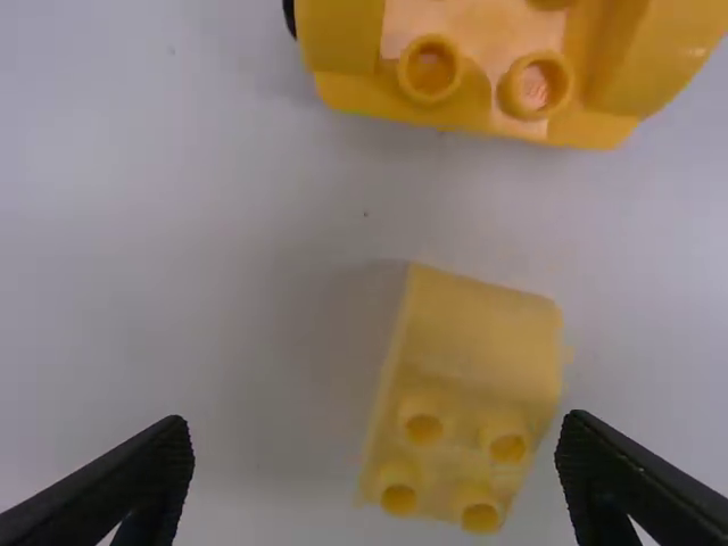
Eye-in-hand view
1. how much sideways and how much vertical for the gripper to target the sloped yellow block
I need it in centimeters.
Right 1.6 cm / up 2.1 cm
